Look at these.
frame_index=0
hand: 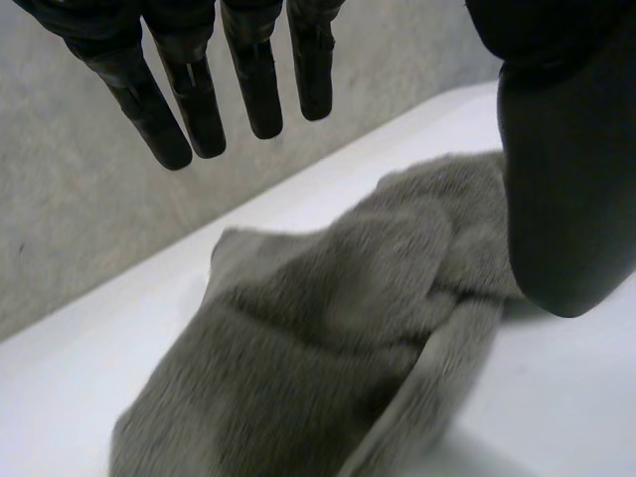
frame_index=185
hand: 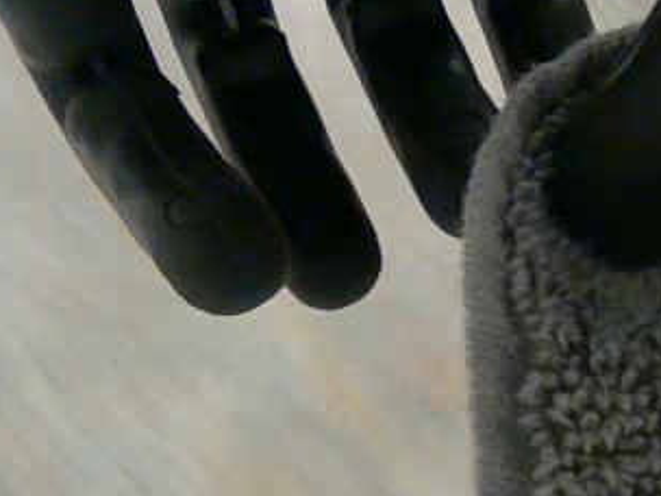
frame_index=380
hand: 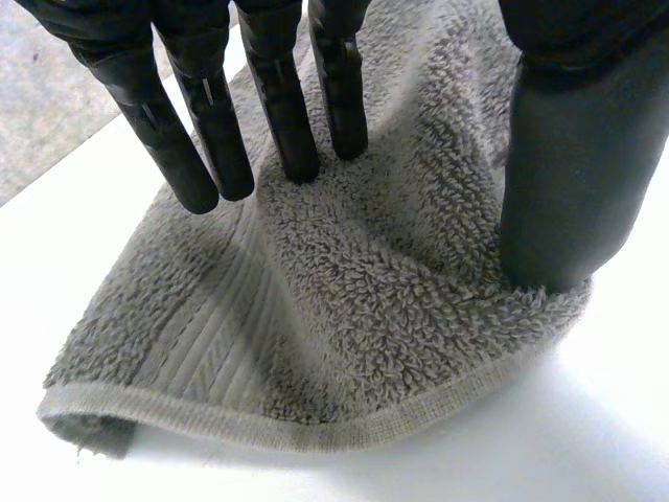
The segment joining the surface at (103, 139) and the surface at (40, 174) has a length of 115 millimetres.
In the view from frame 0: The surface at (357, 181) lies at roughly 520 millimetres from the camera.
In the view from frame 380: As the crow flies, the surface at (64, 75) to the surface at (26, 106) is 58 millimetres.
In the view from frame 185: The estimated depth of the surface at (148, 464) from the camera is 566 millimetres.
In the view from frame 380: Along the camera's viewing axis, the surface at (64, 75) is 498 millimetres out.
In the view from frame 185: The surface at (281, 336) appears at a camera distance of 568 millimetres.
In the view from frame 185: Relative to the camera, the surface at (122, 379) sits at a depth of 578 millimetres.
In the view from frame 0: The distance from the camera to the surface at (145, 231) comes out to 613 millimetres.
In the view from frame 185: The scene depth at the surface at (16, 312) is 593 millimetres.
